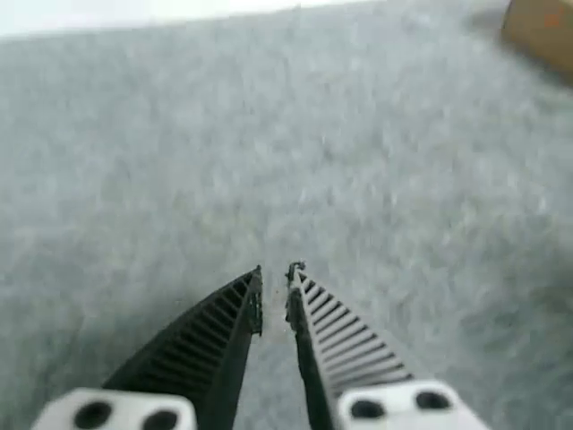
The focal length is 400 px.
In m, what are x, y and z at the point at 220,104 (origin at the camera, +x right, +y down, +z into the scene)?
(-0.051, -0.084, 0.311)

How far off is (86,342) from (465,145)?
242 millimetres

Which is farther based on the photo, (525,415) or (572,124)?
(572,124)

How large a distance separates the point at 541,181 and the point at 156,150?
0.794 ft

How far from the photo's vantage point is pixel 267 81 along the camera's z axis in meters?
0.327

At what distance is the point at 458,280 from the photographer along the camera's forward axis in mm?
198

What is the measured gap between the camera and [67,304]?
20.3cm

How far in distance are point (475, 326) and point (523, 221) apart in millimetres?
71

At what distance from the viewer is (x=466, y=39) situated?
34.1 centimetres

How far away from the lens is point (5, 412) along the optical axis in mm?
173

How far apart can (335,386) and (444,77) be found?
0.960 ft

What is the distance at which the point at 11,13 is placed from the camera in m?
0.421

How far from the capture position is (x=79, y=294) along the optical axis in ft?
0.677

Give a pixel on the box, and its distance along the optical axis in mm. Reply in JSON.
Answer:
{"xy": [546, 25], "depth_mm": 304}

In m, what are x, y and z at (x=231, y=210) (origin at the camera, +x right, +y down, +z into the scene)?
(-0.033, -0.002, 0.236)

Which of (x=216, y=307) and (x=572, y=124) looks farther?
(x=572, y=124)

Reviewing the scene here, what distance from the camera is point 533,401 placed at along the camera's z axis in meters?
0.162

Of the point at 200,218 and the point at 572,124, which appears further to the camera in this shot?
the point at 572,124
